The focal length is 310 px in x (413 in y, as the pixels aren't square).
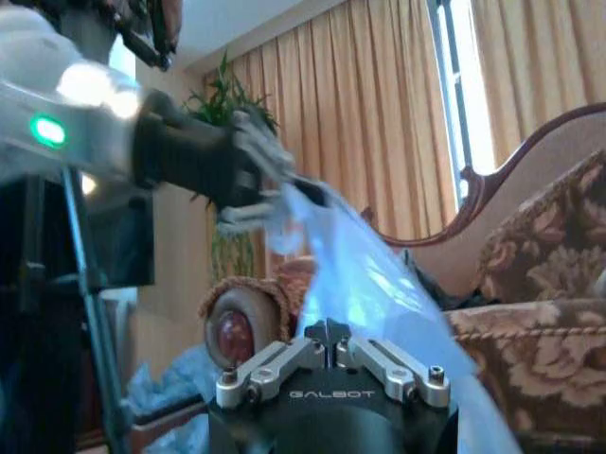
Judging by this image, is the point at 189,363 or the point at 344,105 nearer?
the point at 189,363

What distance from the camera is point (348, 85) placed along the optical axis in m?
2.662

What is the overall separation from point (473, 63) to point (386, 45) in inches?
26.31

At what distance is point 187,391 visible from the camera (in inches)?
60.60

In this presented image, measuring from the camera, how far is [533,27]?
84.36 inches

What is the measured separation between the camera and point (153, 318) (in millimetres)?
2454

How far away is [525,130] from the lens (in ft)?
6.936

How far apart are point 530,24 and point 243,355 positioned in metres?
2.525

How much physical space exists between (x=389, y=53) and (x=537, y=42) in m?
1.005

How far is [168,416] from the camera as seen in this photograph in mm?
1420

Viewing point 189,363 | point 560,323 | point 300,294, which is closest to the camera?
point 560,323

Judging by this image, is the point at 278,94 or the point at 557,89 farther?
the point at 278,94

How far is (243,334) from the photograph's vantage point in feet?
3.550

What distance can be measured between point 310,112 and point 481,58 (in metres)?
1.384

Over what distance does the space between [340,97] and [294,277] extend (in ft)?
6.238

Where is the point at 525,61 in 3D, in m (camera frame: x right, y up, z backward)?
(1.529, 0.906, -2.147)

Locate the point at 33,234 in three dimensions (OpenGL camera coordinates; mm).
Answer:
(-598, -1, -670)

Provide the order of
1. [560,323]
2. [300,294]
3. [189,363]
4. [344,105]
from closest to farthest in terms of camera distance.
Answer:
1. [560,323]
2. [300,294]
3. [189,363]
4. [344,105]

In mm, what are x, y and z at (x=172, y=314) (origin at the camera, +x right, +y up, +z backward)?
(-1129, -515, -2594)

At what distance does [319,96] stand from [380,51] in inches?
23.00

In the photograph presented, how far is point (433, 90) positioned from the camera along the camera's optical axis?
7.727 ft

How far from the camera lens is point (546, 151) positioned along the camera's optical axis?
5.193ft

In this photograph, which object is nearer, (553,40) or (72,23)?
(72,23)
